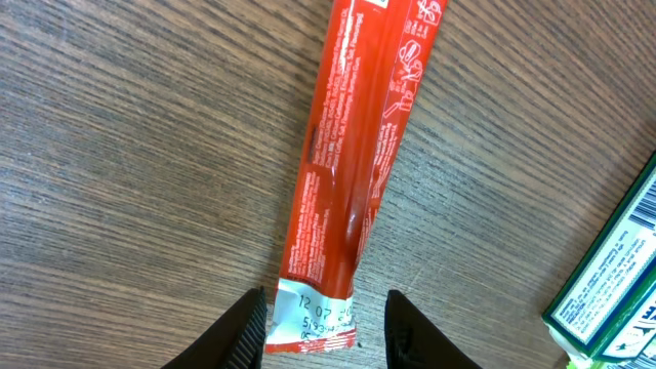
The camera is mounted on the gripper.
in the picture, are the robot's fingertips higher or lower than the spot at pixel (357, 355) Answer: The robot's fingertips are higher in the picture.
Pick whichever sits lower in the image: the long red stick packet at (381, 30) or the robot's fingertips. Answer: In the image, the robot's fingertips appear lower than the long red stick packet at (381, 30).
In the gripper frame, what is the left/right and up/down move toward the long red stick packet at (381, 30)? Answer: Go 1.5 cm right and 7.2 cm up.
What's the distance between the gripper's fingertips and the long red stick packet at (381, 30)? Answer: I'd put it at 7.6 cm.
